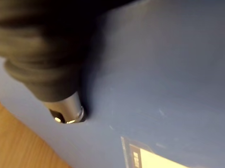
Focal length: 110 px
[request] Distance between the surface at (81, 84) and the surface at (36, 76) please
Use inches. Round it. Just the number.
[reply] 2
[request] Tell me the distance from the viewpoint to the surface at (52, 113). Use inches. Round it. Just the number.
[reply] 3
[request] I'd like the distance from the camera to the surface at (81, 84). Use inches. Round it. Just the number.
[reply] 4
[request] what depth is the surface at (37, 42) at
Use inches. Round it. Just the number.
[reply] 2
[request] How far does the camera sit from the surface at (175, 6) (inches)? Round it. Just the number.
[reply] 2
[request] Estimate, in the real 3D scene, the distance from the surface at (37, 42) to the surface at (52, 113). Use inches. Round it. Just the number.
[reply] 2
